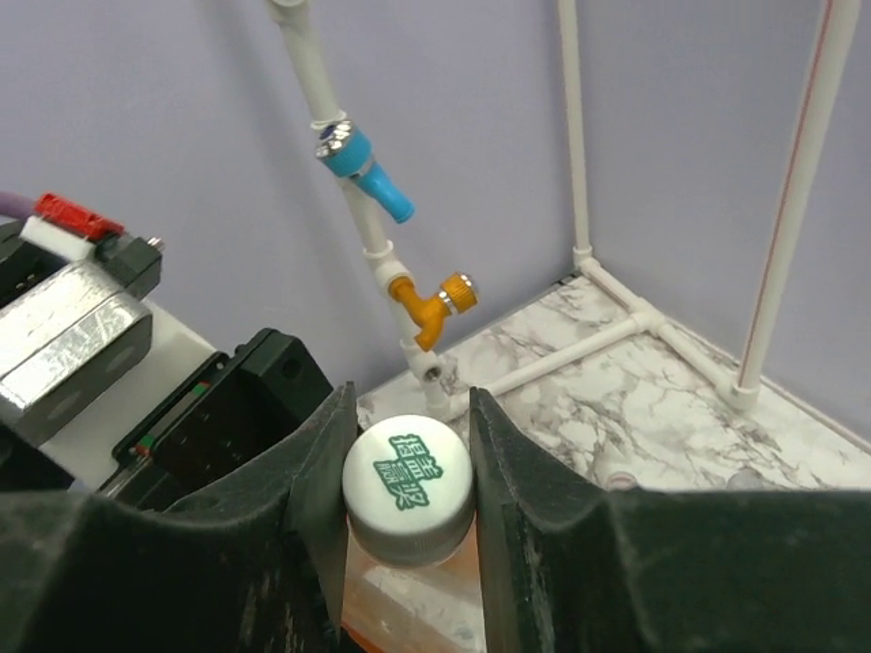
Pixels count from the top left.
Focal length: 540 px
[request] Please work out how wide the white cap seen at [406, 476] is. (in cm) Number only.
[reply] 2.7
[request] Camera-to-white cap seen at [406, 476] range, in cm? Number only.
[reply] 11.4
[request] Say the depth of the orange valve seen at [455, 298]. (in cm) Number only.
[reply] 53.4
